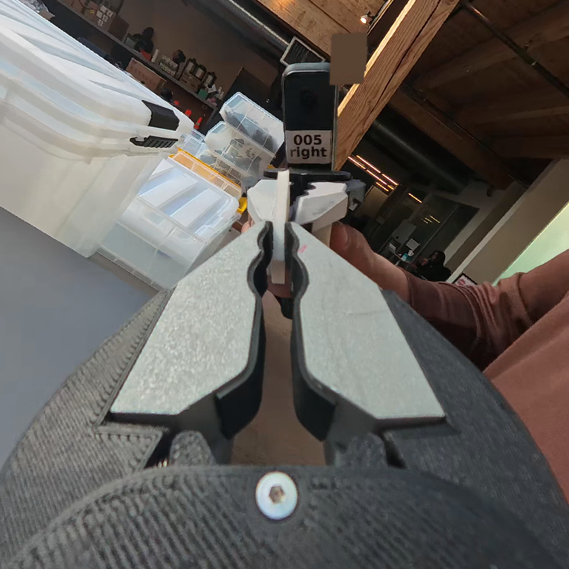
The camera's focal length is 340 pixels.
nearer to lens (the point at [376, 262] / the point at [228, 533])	point at [228, 533]
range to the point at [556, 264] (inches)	14.6
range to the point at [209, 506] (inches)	2.0
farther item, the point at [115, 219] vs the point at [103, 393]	point at [115, 219]
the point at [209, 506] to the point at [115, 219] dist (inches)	31.2
